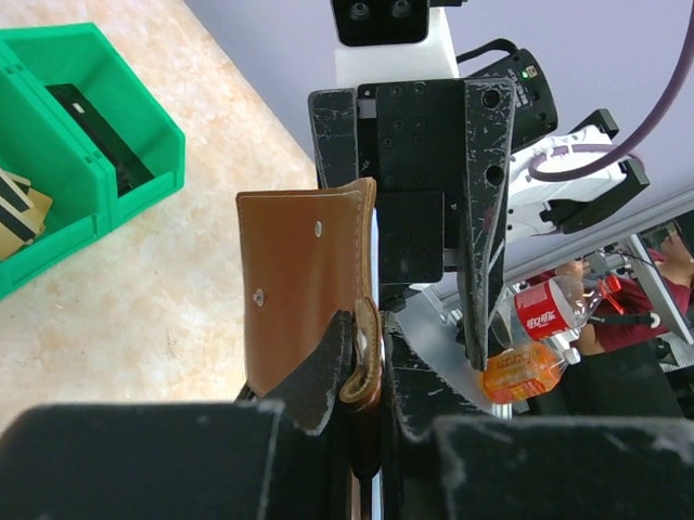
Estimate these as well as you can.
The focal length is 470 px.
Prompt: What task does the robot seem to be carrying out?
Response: The robot seems to be handling a brown leather-like item with its grippers.

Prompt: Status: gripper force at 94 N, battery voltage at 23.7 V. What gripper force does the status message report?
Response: The reported gripper force is 94 N.

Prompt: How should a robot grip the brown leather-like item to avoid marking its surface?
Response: Gently, with light pressure

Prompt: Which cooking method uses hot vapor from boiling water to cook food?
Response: Steaming

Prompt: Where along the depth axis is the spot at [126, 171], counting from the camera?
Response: 50.0cm

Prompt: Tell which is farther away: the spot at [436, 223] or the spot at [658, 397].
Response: the spot at [658, 397]

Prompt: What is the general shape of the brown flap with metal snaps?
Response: Roughly rectangular with rounded corners

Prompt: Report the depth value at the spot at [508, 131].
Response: 19.7cm

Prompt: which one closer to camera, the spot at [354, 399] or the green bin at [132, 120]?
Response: the spot at [354, 399]

